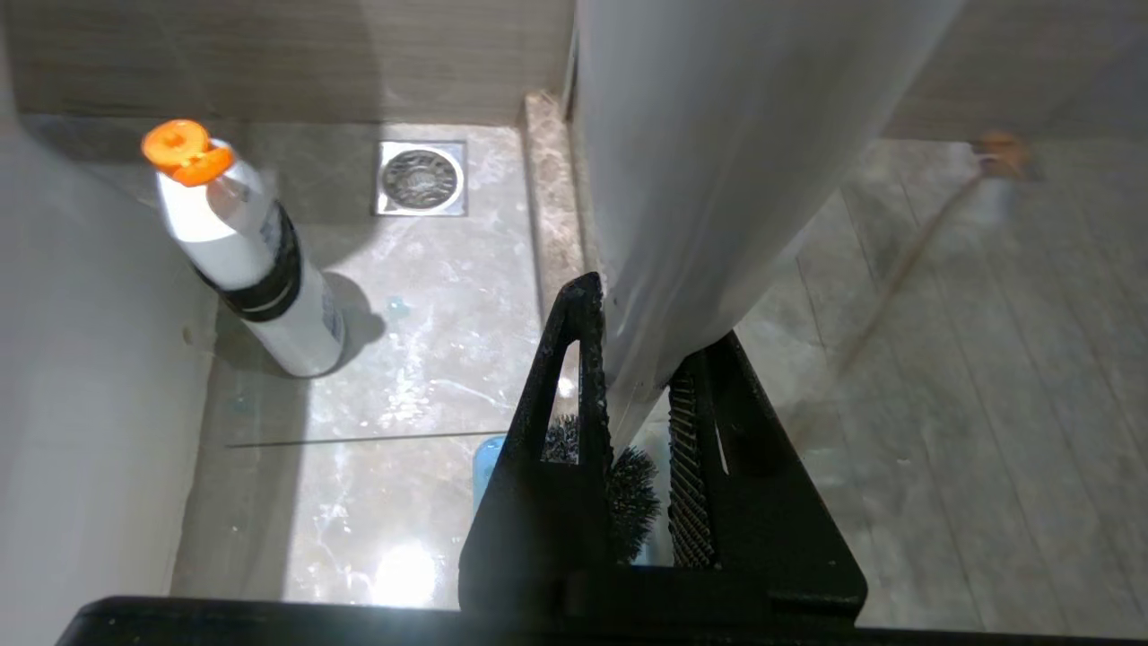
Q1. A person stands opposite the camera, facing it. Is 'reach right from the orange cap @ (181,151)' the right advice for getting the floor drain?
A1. no

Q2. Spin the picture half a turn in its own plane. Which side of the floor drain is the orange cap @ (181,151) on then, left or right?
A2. right

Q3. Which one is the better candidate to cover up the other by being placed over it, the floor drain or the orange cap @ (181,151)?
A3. the floor drain

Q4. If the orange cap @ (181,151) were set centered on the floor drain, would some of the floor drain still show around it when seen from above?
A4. yes

